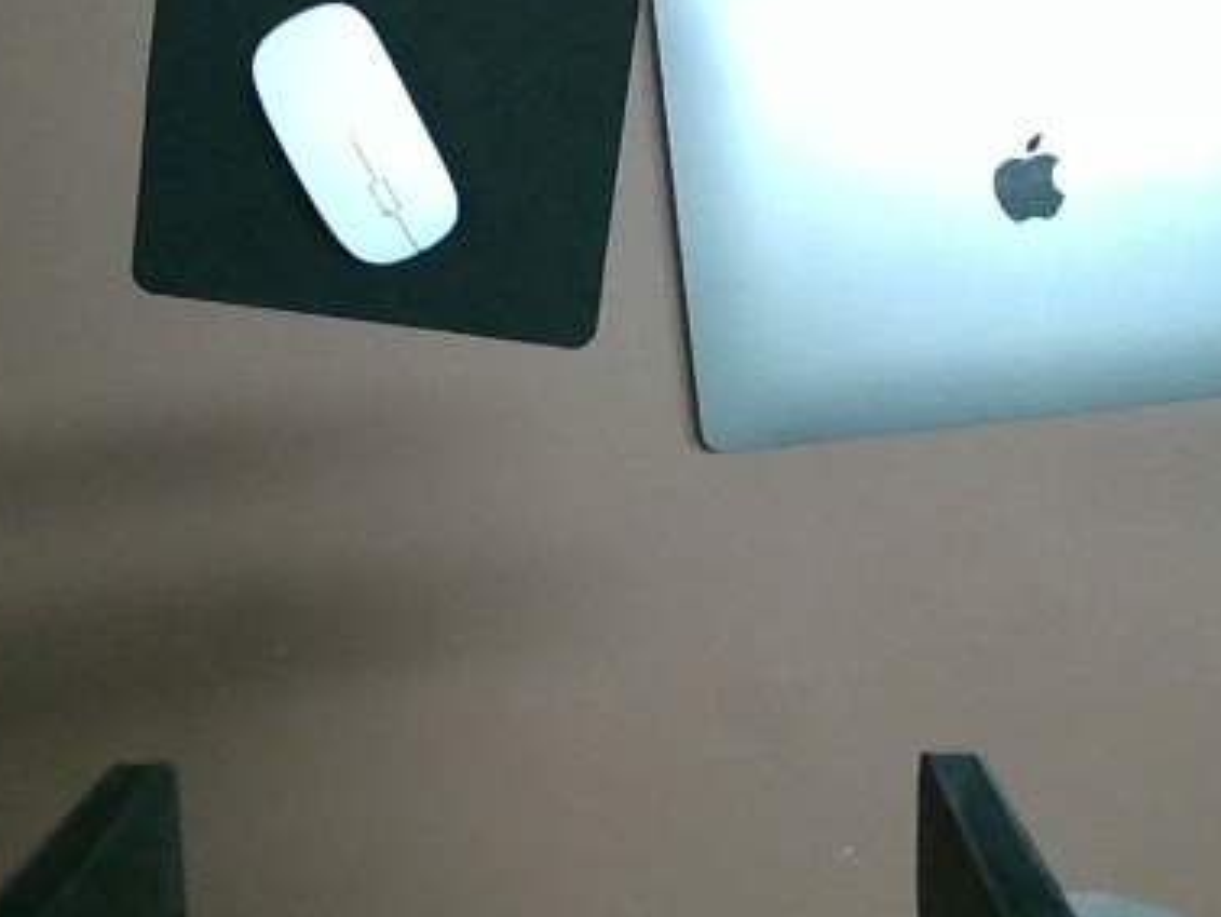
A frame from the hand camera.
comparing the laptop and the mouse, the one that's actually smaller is the mouse.
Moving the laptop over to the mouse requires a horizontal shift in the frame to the left.
